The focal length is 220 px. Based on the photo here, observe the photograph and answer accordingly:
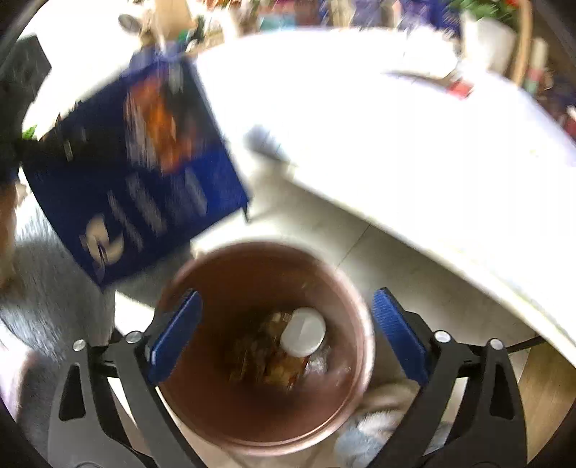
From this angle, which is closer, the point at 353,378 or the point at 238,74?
the point at 353,378

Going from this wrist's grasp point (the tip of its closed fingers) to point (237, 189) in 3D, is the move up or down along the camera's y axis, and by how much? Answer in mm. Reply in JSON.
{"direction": "up", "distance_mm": 66}

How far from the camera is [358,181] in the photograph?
0.413ft

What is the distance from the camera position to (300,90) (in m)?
0.17

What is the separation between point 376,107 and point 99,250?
0.792 feet

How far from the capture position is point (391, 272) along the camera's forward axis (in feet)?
1.87

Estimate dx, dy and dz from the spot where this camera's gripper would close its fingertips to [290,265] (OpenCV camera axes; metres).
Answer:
(0.001, 0.010, 0.164)

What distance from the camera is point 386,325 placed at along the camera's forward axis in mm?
91

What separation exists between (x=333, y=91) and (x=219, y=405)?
0.40 metres

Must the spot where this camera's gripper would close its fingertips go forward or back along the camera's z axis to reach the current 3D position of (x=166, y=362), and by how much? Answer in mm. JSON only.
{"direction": "back", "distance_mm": 65}

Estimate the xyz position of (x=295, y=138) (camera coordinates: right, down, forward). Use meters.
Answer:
(0.005, -0.066, 0.149)

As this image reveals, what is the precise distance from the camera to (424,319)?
480 millimetres

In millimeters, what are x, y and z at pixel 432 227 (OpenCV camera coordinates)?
(80, -2, 105)

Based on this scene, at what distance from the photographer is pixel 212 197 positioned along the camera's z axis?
0.486 feet

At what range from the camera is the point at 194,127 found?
123mm

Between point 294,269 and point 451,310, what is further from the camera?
point 451,310

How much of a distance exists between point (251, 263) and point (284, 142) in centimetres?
19.3

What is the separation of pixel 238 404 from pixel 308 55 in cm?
53.5

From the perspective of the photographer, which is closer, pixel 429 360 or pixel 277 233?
pixel 429 360

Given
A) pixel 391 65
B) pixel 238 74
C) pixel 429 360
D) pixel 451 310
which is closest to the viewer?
pixel 429 360

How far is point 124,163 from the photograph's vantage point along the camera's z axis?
11.3cm

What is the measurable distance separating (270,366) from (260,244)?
0.25m

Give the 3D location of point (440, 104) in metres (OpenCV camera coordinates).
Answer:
(0.145, -0.121, 0.149)

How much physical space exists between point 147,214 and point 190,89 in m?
0.09

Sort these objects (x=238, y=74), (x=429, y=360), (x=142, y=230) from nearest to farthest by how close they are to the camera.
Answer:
(x=429, y=360), (x=142, y=230), (x=238, y=74)

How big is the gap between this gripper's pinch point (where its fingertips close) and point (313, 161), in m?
0.08

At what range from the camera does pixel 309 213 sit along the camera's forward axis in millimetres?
713
